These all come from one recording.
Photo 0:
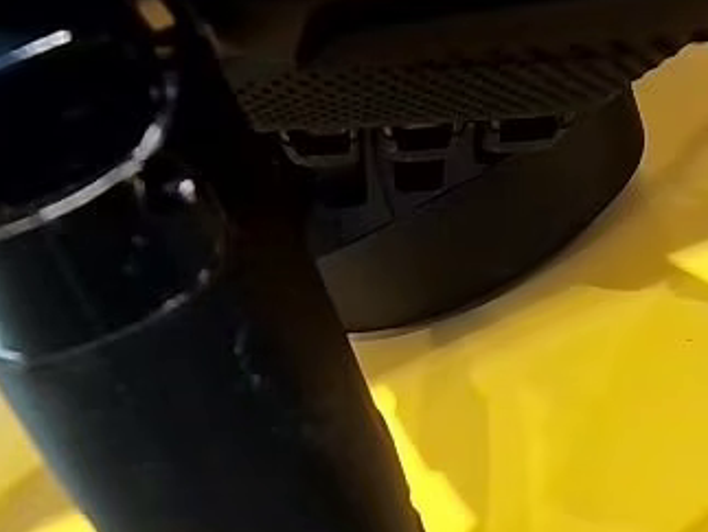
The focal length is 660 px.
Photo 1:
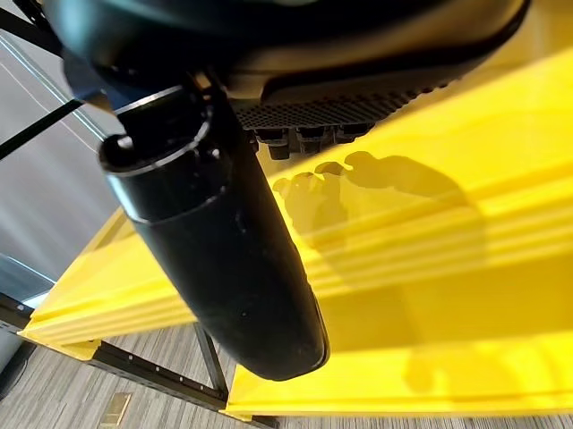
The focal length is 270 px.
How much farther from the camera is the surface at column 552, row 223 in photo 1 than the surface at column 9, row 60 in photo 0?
2.7 inches

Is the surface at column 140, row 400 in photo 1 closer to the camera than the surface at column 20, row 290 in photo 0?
no

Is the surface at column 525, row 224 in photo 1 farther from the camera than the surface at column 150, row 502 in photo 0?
yes

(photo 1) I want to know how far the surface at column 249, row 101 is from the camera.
about 2.6 inches

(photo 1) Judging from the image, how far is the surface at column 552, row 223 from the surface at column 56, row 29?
about 7.3 inches

